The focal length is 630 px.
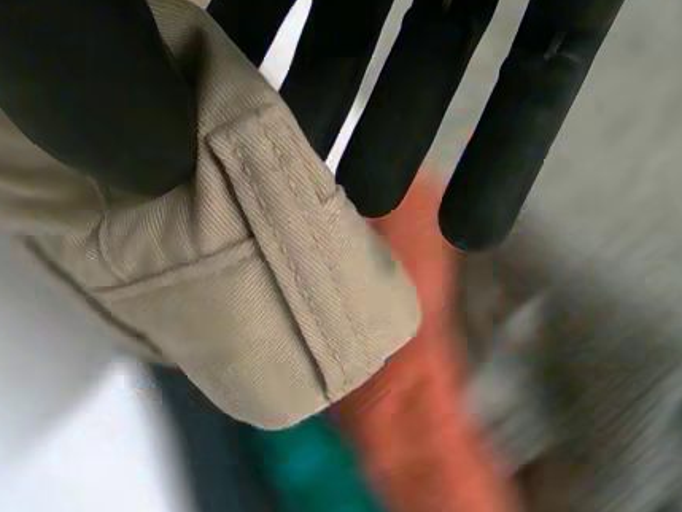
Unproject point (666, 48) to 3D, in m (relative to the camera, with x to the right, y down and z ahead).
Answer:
(0.283, -0.181, 0.562)

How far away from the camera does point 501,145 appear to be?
12.4 centimetres

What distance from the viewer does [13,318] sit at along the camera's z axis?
0.654 ft

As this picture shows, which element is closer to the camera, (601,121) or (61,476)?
(61,476)

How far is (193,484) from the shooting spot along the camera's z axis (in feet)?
0.86

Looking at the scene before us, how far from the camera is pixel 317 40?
5.26 inches

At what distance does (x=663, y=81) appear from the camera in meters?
0.57

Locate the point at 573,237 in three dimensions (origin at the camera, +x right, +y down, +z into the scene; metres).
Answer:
(0.233, -0.019, 0.654)

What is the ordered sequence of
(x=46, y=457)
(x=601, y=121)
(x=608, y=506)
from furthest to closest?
(x=601, y=121) > (x=608, y=506) > (x=46, y=457)

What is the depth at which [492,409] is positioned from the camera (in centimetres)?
23.2

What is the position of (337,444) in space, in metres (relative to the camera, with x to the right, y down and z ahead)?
(-0.002, 0.074, 0.250)

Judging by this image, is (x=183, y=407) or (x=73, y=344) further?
(x=183, y=407)

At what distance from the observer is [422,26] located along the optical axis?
0.13 m

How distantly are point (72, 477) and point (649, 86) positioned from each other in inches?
22.36

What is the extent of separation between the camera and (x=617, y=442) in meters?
0.22

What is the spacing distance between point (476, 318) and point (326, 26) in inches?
6.13

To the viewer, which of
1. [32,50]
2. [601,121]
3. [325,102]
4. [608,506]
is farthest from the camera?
[601,121]

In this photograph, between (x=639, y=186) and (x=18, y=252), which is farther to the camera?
(x=639, y=186)

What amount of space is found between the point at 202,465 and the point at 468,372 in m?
0.12

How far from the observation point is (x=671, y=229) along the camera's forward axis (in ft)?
2.05

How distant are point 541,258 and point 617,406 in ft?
0.24

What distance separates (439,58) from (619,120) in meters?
0.53

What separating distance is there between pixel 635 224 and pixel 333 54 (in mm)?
575
